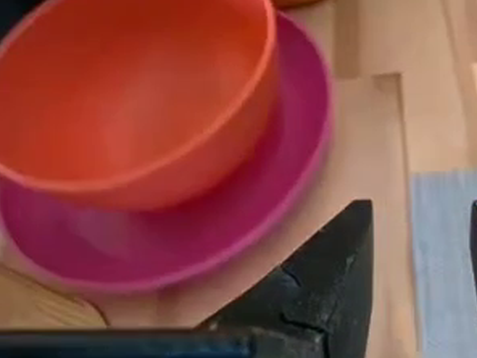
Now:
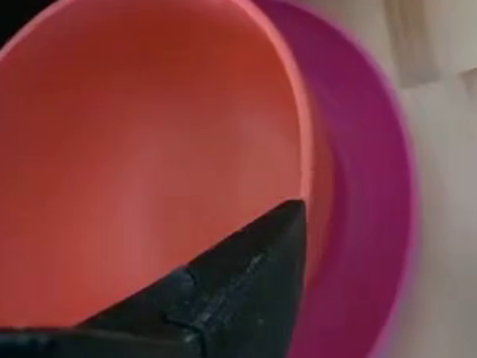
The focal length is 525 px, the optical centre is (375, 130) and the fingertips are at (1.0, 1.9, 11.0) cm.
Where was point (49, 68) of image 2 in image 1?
[105, 0]
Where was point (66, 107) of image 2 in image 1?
[105, 32]
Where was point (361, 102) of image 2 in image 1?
[305, 74]
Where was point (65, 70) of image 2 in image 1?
[115, 7]
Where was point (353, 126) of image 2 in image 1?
[296, 89]
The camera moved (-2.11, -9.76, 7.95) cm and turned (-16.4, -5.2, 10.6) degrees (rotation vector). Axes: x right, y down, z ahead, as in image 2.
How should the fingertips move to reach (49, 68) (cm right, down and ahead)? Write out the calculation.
Same point in image 1: (105, 0)
Lens distortion: small
With the camera's turn undone = (105, 0) rotated by (16.4, 5.2, -10.6) degrees = (104, -111)
Shift in y = -111 − 68 = -179 px
Pixels from centre = -111 − 130 = -241 px
Depth = (focal length × move down − pixels from centre × move ahead) ÷ shift = (525 × (-9.76) − (-241) × 7.95) ÷ (-179) = (-5124 − (-1915.95)) ÷ (-179) = -3208.05 ÷ (-179) = 17.9 cm
Right of the camera ≈ -11.3 cm
Down from the camera ≈ -2.1 cm
From the fingertips = (right, down, depth) − fingertips = (-11.3, -2.1, 17.9) − (1.0, 1.9, 11.0) = (-12.3, -4.0, 6.9) cm
Would closing now pinch that exact spot? no
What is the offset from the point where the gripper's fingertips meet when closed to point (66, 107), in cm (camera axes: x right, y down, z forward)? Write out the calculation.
Same point in image 1: (105, 32)
Lens distortion: small
With the camera's turn undone = (105, 32) rotated by (16.4, 5.2, -10.6) degrees = (115, -76)
Shift in y = -76 − 107 = -183 px
Pixels from centre = -76 − 130 = -206 px
Depth = (focal length × move down − pixels from centre × move ahead) ÷ shift = (525 × (-9.76) − (-206) × 7.95) ÷ (-183) = (-5124 − (-1637.7)) ÷ (-183) = -3486.3 ÷ (-183) = 19.1 cm
Right of the camera = (x − centre x) × depth ÷ focal length = (66 − 375) × 19.1 ÷ 525 = -11.2 cm
Down from the camera = (y − centre y) × depth ÷ focal length = (107 − 130) × 19.1 ÷ 525 = -0.8 cm
From the fingertips = (right, down, depth) − fingertips = (-11.2, -0.8, 19.1) − (1.0, 1.9, 11.0) = (-12.2, -2.7, 8.1) cm
Would closing now pinch that exact spot? no
